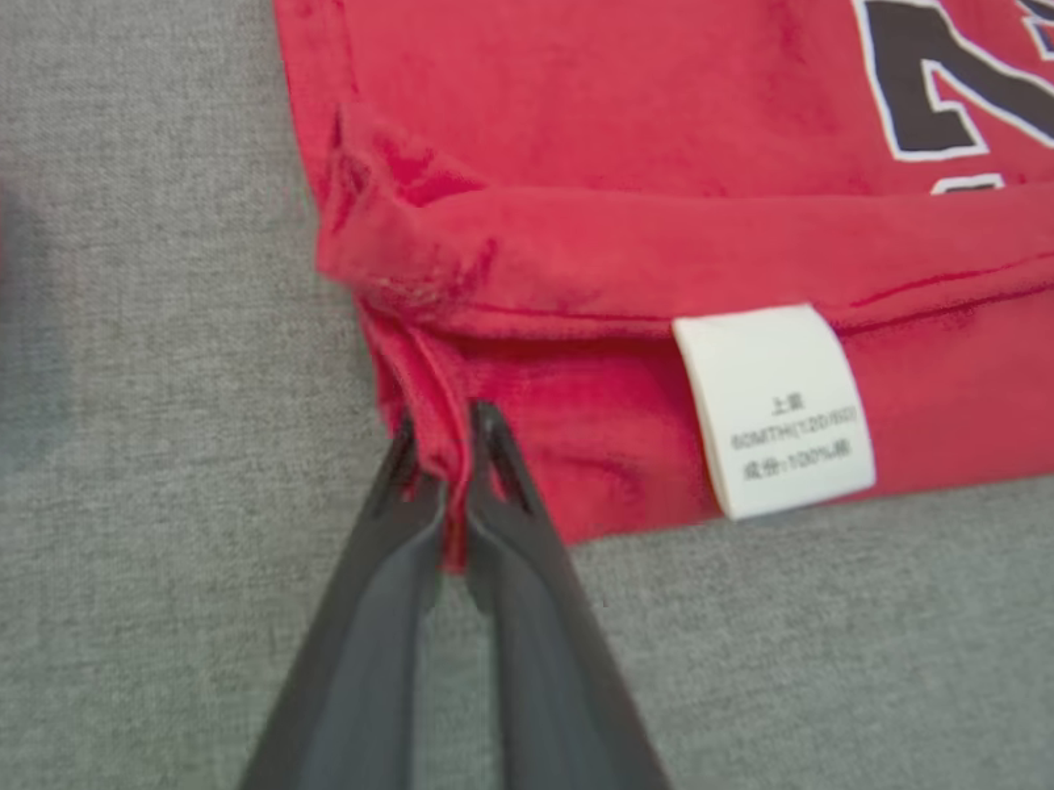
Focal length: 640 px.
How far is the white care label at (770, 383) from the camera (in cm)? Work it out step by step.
Real size ≈ 3.3 cm
Opposite edges: (752, 312), (803, 505)
Apparent size = √((803 − 752)² + (505 − 312)²) = 200 px
Distance = focal length × real size ÷ apparent size = 640 × 3.3 ÷ 200 = 10.6 cm
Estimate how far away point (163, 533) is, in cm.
10.5
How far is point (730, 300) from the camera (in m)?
0.11
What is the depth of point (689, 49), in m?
0.15
